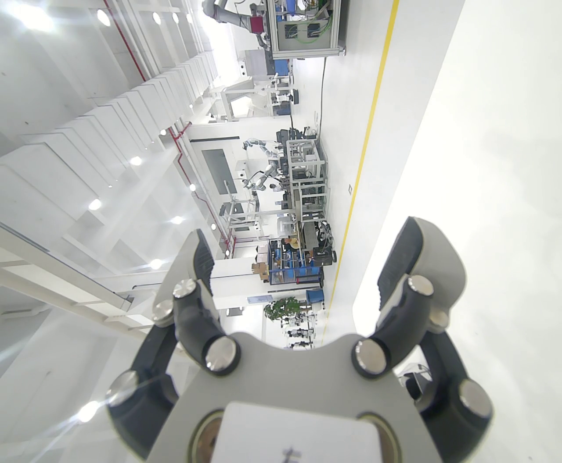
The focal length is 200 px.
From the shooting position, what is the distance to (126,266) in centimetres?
429.5

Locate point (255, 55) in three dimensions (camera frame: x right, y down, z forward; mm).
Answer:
(-1020, -3866, 4692)

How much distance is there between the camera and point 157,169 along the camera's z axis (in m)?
4.439

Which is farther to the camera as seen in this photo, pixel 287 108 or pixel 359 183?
pixel 287 108

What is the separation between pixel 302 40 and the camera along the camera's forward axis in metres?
2.414

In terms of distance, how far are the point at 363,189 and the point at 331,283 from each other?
2971 millimetres

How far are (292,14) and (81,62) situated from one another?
307.2cm

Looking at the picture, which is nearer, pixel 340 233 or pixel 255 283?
pixel 340 233

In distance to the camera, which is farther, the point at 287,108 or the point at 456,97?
the point at 287,108

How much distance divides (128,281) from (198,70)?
5.141 metres

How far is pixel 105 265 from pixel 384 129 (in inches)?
208.32

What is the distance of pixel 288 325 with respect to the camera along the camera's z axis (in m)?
6.658

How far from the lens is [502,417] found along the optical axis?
21.7 cm

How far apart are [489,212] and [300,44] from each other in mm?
3084

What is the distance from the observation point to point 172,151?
4.973 m

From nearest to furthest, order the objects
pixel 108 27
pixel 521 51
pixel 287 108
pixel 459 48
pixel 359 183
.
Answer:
1. pixel 521 51
2. pixel 459 48
3. pixel 359 183
4. pixel 108 27
5. pixel 287 108

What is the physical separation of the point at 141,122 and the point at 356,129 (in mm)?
3470

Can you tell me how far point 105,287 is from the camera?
4.034m

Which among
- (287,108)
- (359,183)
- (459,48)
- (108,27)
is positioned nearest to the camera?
(459,48)

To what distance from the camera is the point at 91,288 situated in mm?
3661

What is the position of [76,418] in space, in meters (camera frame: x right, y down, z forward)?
(-4.097, 3.730, 3.526)

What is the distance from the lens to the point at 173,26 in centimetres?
424.3

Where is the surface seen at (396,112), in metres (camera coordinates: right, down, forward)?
(0.809, -0.856, 1.593)
